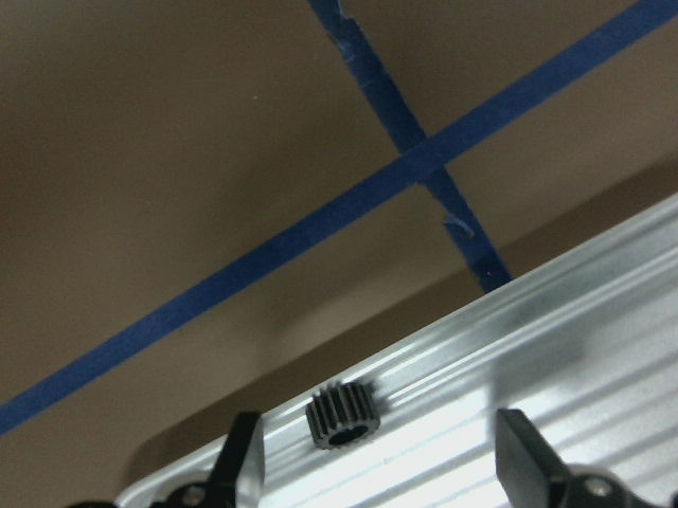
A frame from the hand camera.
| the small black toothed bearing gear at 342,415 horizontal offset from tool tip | 0.4 inches to the left |
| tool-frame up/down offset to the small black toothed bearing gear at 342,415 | 0.4 inches up |
